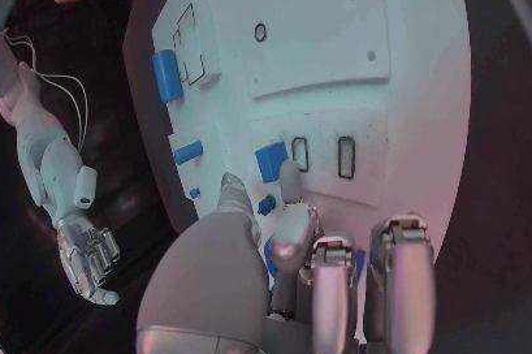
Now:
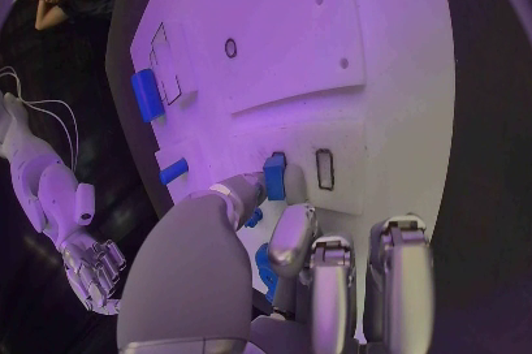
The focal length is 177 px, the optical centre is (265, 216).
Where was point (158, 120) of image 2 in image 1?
[174, 102]
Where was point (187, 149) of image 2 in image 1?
[204, 132]
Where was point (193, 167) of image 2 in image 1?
[207, 151]
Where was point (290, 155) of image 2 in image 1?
[312, 141]
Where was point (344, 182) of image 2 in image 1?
[363, 172]
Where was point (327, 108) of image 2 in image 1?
[351, 98]
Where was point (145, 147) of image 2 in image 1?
[157, 131]
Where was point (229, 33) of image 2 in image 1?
[260, 18]
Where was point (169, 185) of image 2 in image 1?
[180, 168]
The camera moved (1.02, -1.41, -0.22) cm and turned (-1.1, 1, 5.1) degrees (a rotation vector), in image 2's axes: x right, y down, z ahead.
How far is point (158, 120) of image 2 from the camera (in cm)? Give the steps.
Same point in image 1: (174, 102)
Lens distortion: too large to triangulate
Depth by eye ≈ 25.4 cm
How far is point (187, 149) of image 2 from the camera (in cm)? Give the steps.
Same point in image 1: (204, 132)
Lens distortion: too large to triangulate
Depth by eye ≈ 21.2 cm
